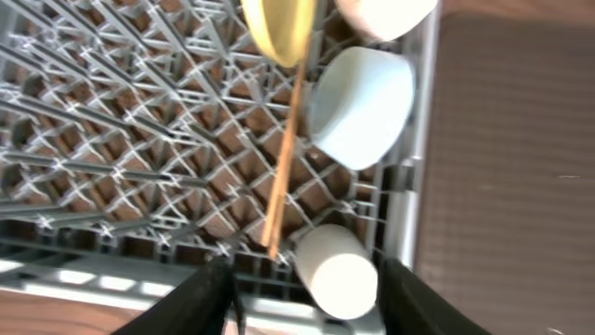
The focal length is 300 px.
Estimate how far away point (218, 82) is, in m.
0.363
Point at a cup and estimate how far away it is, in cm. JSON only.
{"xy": [337, 274], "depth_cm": 26.0}
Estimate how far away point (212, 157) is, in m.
0.357
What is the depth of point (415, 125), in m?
0.281
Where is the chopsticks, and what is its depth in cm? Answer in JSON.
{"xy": [284, 167], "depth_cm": 33.5}
